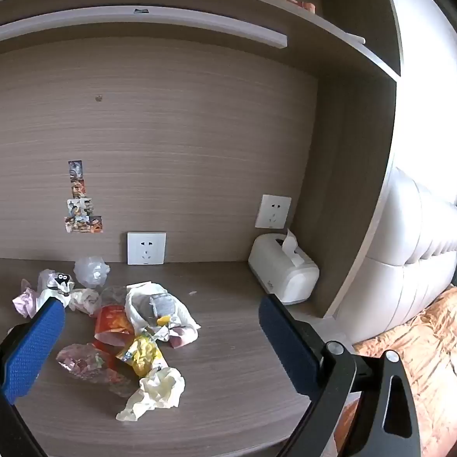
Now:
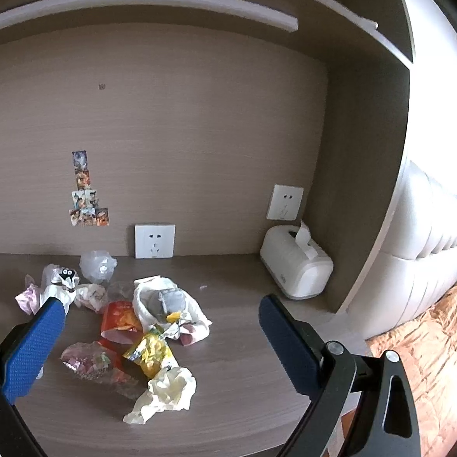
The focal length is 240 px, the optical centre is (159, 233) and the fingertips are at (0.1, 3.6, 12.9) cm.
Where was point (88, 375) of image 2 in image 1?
[82, 375]
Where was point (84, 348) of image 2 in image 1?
[79, 349]
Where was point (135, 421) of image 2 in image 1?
[127, 419]
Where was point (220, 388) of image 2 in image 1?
[209, 387]
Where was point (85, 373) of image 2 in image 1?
[79, 373]
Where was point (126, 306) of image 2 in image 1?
[118, 310]
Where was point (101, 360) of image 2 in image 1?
[95, 361]
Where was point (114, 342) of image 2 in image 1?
[106, 344]
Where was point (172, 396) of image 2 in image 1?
[162, 393]
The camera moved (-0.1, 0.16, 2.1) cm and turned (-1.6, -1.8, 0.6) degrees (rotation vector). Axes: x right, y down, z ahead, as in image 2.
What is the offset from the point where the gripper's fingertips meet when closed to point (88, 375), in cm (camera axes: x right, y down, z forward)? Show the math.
Match in image 1: (82, 375)
Lens distortion: too large to triangulate
Depth by eye: about 28.0 cm
Right of the camera: about -10.0 cm
Down from the camera: about 19.8 cm
From the fingertips = (right, down, depth) - fingertips = (-10.0, 19.8, 28.0) - (0.1, 3.6, 12.9) = (-10.1, 16.2, 15.1) cm
Between the fingers? no
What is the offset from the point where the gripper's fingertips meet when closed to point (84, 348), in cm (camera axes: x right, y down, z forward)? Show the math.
Match in image 1: (79, 349)
Lens distortion: too large to triangulate
Depth by eye: about 29.4 cm
Right of the camera: about -10.6 cm
Down from the camera: about 16.1 cm
From the fingertips = (right, down, depth) - fingertips = (-10.6, 16.1, 29.4) - (0.1, 3.6, 12.9) = (-10.7, 12.5, 16.5) cm
Between the fingers? no
